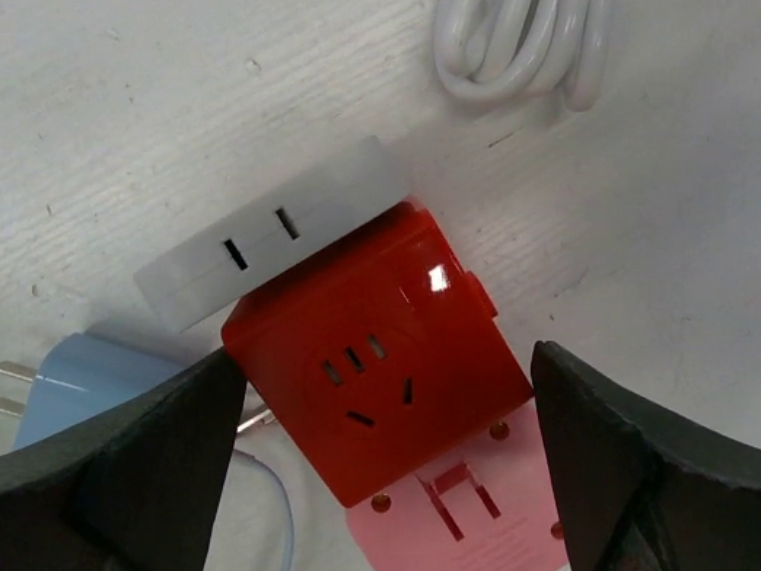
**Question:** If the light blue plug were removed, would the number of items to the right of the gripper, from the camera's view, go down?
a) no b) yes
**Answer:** a) no

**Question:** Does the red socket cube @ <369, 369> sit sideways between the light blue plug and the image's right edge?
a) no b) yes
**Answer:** b) yes

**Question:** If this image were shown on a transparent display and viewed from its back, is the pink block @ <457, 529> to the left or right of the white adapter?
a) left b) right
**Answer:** a) left

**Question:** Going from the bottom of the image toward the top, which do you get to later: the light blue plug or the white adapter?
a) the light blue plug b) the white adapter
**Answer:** b) the white adapter

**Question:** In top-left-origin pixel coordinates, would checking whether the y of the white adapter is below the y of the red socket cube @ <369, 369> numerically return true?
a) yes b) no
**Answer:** a) yes

